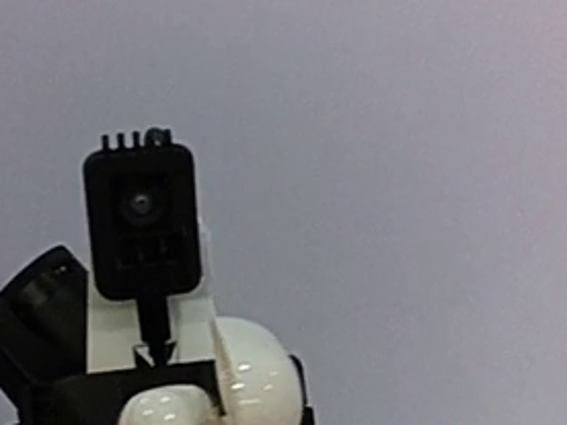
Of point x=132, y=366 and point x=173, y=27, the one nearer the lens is point x=132, y=366.
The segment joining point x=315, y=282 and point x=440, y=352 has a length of 139 millimetres.
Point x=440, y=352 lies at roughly 624 millimetres from the camera.
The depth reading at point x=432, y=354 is 624 millimetres.
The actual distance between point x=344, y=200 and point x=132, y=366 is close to 366 millimetres.
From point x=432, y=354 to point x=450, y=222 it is 124 millimetres.
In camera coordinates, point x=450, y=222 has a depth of 598 millimetres.
